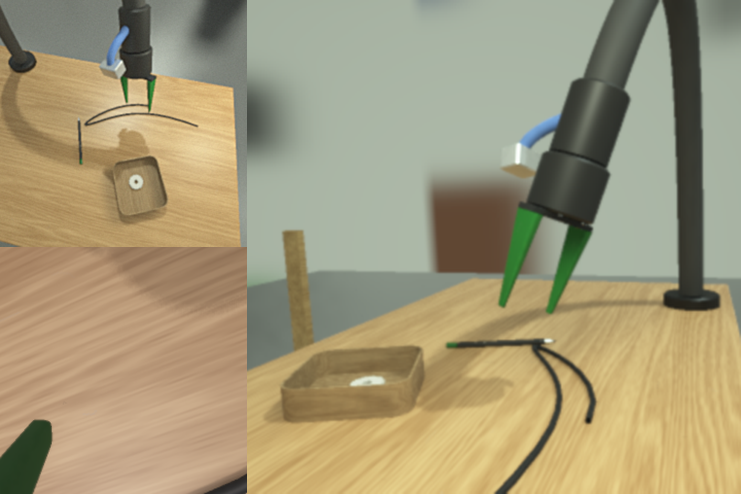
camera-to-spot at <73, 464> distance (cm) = 26.2
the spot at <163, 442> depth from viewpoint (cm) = 24.4
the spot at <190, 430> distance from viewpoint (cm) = 23.9
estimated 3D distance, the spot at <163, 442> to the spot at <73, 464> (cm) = 4.1
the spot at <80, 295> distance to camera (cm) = 24.9
